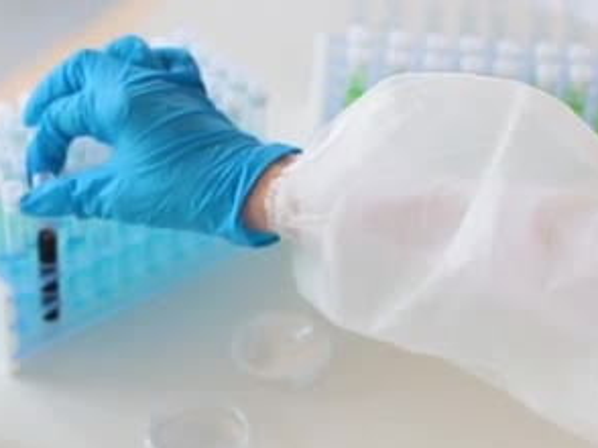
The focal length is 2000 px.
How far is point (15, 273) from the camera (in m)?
1.150
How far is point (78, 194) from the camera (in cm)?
112.9
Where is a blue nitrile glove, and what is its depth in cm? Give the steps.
Pixel: (143, 143)
Edge pixels: (31, 96), (275, 237)
Size in the image = √((275 − 31)² + (237 − 96)²) = 282 px
Actual size ≈ 16.0 cm
Depth = focal length × actual size / size in the image = 2000 × 16.0 / 282 = 113.5 cm
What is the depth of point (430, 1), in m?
1.357
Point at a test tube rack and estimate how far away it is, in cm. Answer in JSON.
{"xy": [47, 255], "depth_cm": 114.6}
